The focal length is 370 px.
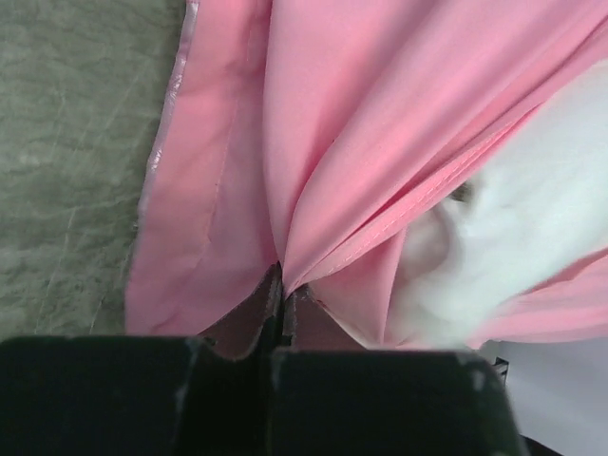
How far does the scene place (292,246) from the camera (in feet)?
0.418

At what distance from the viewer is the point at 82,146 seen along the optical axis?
0.168 meters

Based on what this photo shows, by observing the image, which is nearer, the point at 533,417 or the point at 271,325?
the point at 271,325

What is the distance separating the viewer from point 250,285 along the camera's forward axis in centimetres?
19.2

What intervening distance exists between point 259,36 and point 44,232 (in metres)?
0.137

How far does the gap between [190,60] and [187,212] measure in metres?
0.077

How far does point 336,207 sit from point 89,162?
0.121 metres

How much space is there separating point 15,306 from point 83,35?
12.2 centimetres

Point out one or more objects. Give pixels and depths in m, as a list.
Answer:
- pillowcase (361, 142): 0.125 m
- pillow (541, 237): 0.166 m

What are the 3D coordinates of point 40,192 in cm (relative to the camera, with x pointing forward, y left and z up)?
(16.0, 11.4, 1.7)

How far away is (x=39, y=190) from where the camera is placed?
15.9cm

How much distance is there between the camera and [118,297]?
189mm

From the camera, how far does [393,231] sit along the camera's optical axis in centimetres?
13.1

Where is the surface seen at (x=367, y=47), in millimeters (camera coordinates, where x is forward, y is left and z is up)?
(139, -24, 69)

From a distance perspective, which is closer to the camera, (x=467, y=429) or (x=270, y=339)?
(x=467, y=429)

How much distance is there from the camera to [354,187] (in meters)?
0.126

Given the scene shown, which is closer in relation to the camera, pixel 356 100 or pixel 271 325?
pixel 271 325

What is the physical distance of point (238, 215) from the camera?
0.642 feet
